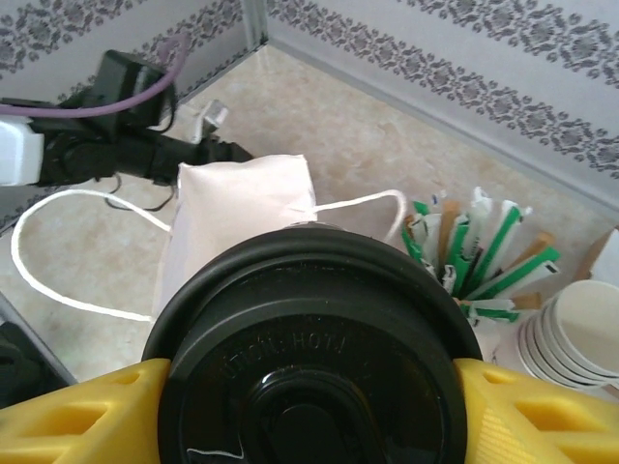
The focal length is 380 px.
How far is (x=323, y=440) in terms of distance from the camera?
0.259ft

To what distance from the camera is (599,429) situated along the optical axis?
0.063m

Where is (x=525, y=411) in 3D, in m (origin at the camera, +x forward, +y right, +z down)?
(0.069, 0.040, 0.032)

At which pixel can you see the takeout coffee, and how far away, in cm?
(314,319), 7.6 cm

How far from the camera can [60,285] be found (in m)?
0.576

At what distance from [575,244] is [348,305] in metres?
0.663

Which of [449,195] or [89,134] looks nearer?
[89,134]

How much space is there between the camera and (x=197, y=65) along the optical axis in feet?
2.740

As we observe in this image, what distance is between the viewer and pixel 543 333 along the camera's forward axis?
14.45 inches

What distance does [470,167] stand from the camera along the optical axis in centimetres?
67.4

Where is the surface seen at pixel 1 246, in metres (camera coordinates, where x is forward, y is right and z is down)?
(0.613, -0.503, 0.016)

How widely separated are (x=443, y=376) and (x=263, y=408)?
0.123ft

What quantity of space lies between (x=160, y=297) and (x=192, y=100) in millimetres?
580

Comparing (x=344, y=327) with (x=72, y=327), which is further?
(x=72, y=327)

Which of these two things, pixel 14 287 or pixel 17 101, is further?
pixel 14 287

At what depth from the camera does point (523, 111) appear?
634 mm

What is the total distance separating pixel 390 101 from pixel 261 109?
26.0 cm

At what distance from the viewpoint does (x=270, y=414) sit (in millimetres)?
79
